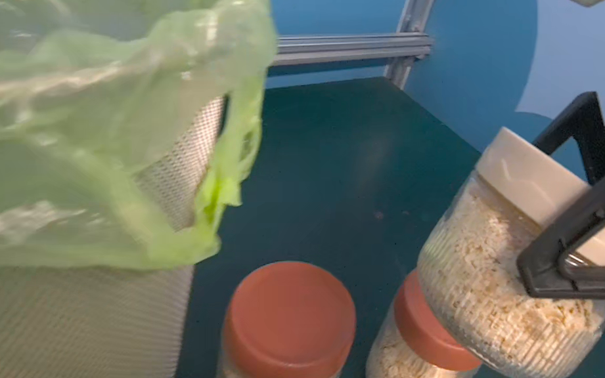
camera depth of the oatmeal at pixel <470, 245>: 16.4 centimeters
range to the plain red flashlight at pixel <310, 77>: can't see any plain red flashlight
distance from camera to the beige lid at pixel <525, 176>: 15.0 centimeters
